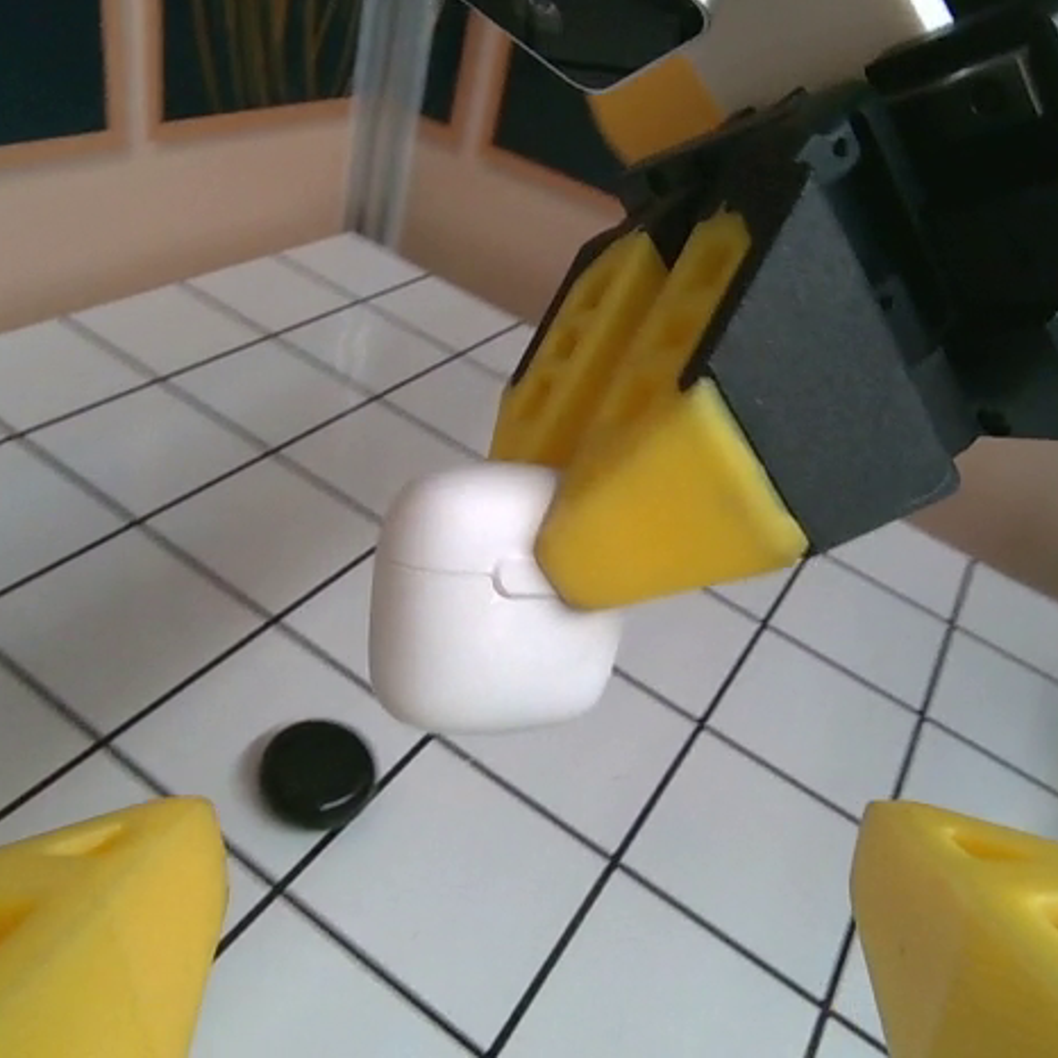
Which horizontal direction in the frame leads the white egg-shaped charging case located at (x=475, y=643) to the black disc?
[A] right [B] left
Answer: [B] left
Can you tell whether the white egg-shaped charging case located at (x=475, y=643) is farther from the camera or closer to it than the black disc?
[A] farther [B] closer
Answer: [B] closer
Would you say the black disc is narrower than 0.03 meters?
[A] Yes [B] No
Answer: [B] No
